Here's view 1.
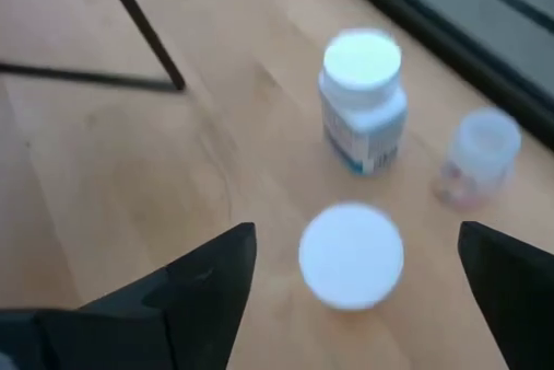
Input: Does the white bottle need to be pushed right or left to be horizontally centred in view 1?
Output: left
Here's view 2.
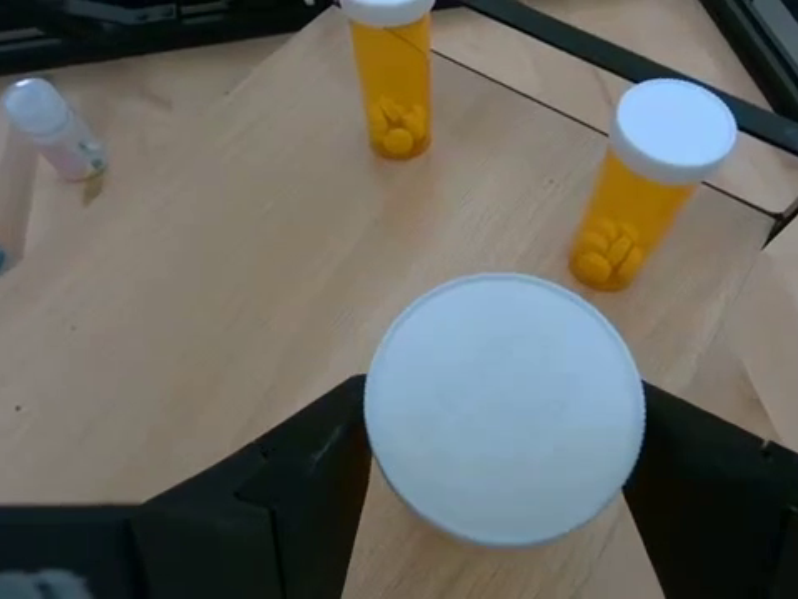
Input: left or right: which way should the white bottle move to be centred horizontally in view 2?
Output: right
